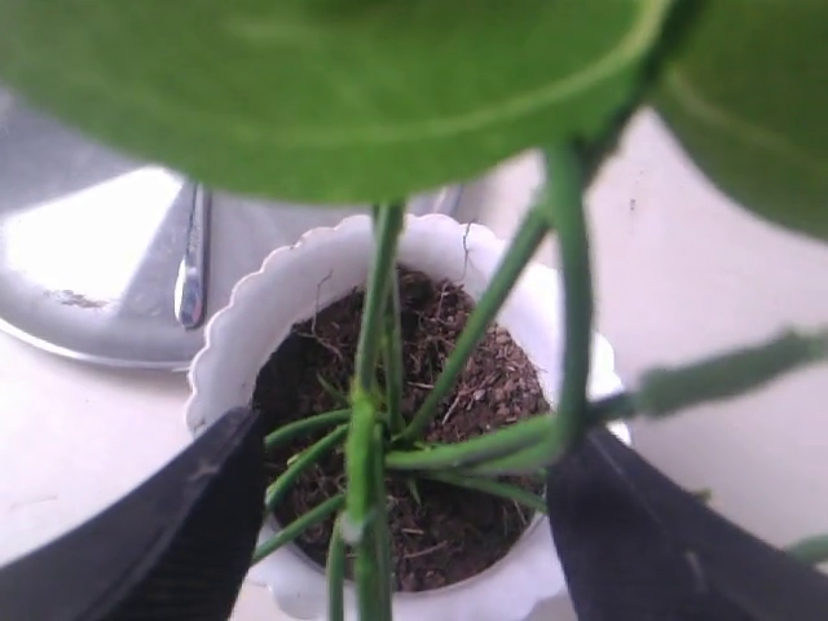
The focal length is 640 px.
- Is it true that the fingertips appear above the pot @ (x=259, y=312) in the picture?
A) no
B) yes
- A
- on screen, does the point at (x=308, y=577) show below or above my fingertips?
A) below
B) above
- A
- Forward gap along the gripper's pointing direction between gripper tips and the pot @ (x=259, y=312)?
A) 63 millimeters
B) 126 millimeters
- A
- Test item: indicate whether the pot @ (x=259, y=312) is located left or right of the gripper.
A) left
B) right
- A
